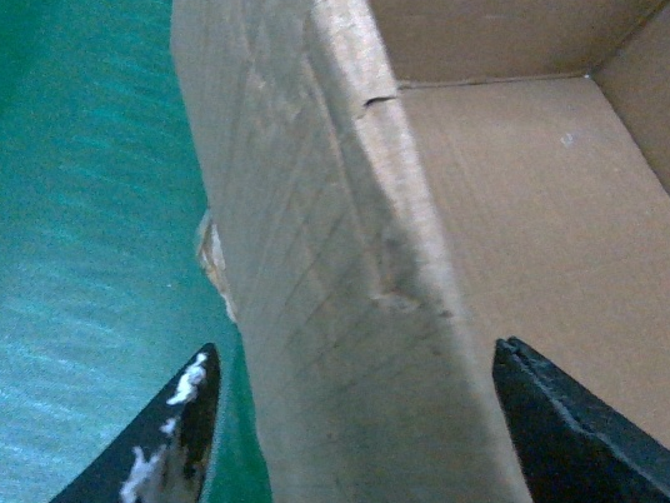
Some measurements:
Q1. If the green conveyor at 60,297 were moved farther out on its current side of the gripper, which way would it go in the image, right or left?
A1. Left.

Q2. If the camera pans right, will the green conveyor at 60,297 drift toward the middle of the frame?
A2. No.

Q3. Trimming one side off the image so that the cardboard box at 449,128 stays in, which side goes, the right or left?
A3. Left.

